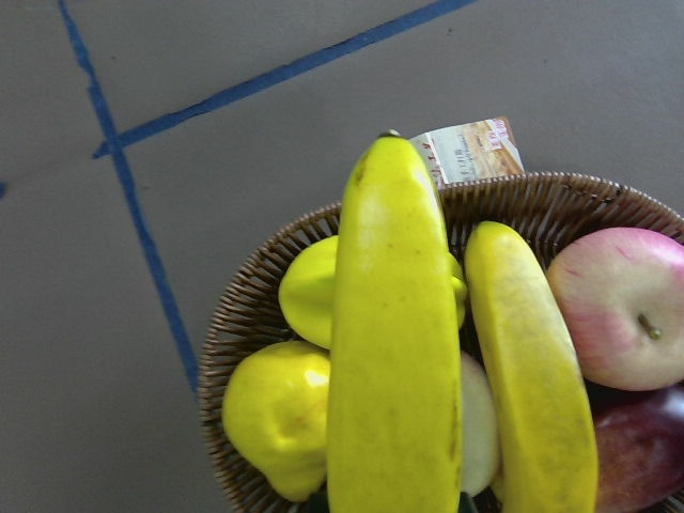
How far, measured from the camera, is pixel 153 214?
1.126ft

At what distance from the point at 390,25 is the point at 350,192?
0.772 ft

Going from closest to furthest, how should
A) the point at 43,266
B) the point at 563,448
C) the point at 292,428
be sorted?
the point at 563,448 → the point at 292,428 → the point at 43,266

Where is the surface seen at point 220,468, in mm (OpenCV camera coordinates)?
(-72, 125, 289)

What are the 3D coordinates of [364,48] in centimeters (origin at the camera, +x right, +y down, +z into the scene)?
(1.5, -14.0, 33.5)

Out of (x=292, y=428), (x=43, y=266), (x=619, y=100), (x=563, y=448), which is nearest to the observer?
(x=563, y=448)

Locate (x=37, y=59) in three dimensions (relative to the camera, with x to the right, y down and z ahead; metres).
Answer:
(-0.221, -0.142, 0.356)

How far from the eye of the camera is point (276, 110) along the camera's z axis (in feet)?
1.112

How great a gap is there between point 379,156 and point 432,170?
7.09 inches

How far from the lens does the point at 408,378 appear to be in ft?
0.398

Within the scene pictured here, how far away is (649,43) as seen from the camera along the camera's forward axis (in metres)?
0.320

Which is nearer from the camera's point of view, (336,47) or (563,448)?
(563,448)

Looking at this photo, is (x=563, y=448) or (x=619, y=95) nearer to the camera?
(x=563, y=448)

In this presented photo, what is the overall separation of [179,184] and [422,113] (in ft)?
0.569

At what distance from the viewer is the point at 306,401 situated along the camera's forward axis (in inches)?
9.71

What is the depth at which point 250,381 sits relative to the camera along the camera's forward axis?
10.02 inches

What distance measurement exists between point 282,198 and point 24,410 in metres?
0.235

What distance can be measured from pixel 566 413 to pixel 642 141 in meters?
0.197

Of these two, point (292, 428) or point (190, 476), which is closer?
point (292, 428)

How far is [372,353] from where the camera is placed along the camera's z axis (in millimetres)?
124

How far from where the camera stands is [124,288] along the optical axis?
343 mm

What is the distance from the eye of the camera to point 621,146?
1.044ft

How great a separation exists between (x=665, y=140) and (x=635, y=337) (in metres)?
0.154
